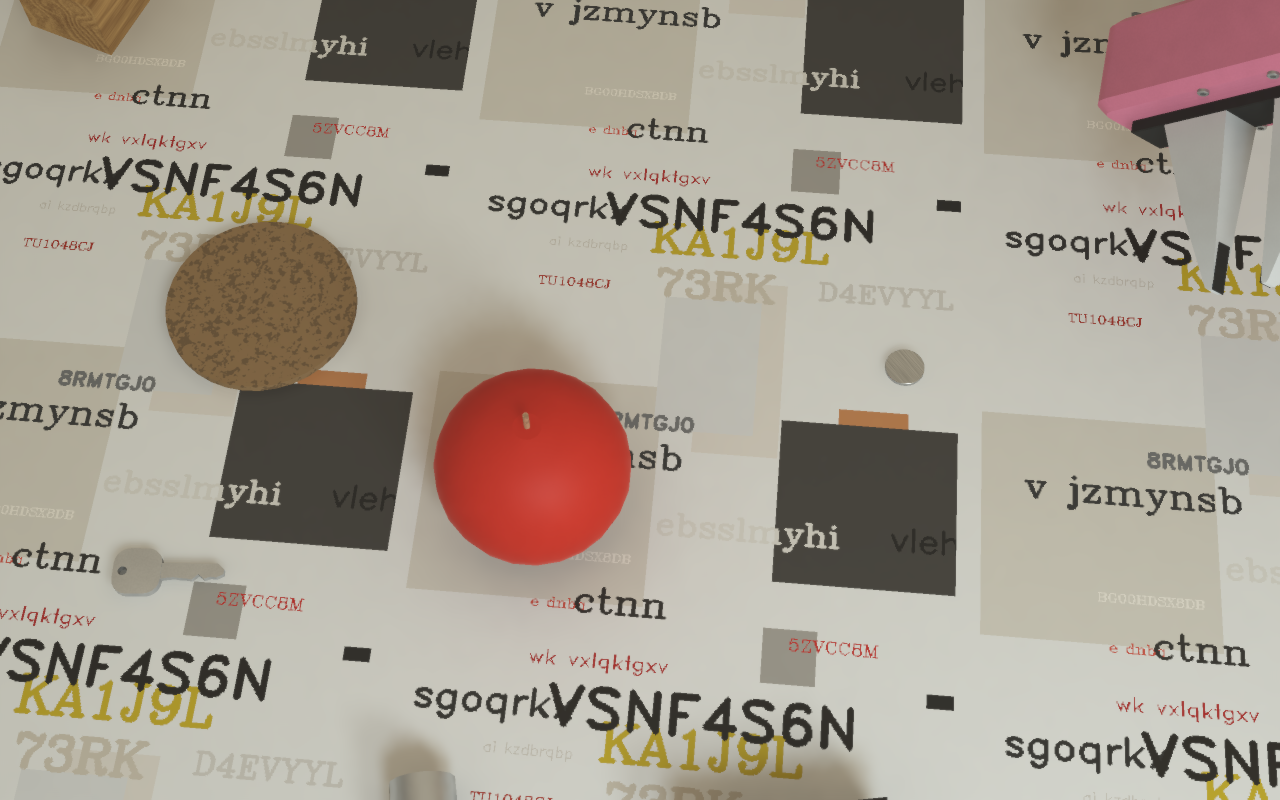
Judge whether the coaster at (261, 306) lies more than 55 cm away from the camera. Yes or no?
yes
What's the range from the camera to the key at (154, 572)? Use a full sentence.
As far as I can tell, the key at (154, 572) is 80.6 cm from the camera.
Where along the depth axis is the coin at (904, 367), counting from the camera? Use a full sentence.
The coin at (904, 367) lies at roughly 85.0 cm from the camera.
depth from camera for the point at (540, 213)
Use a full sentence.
In camera coordinates, the point at (540, 213) has a depth of 89.2 cm.
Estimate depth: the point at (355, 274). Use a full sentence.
The distance between the lens and the point at (355, 274) is 87.7 cm.
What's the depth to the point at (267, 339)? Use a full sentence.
The point at (267, 339) lies at roughly 85.7 cm from the camera.
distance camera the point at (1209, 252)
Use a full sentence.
The photo places the point at (1209, 252) at a depth of 75.7 cm.
